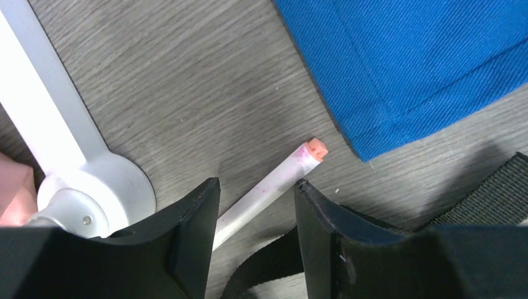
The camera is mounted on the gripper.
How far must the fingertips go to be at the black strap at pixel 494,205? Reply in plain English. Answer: 4.7 inches.
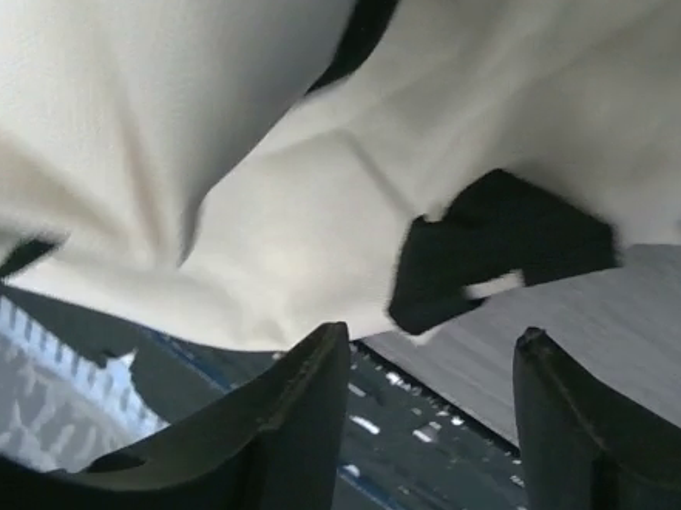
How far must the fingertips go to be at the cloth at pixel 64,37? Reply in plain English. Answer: 3.5 inches.
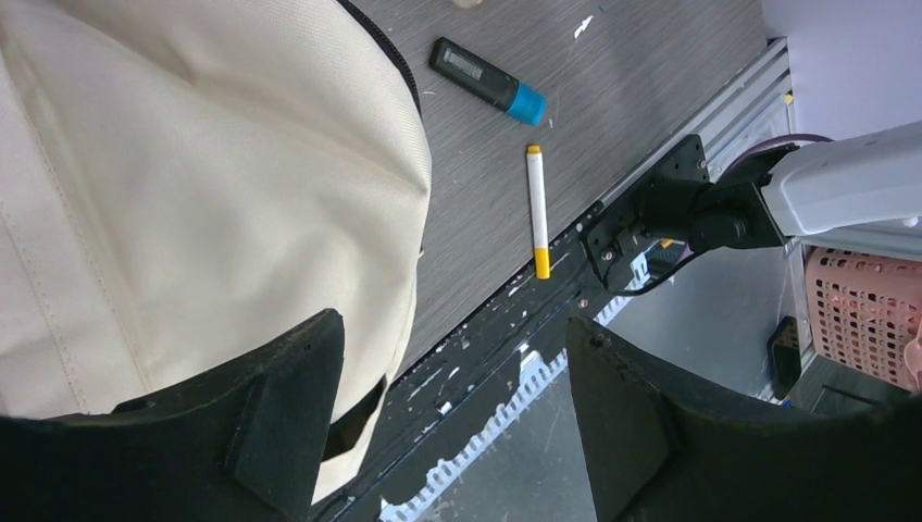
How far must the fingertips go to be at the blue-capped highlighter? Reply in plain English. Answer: 10.1 inches.
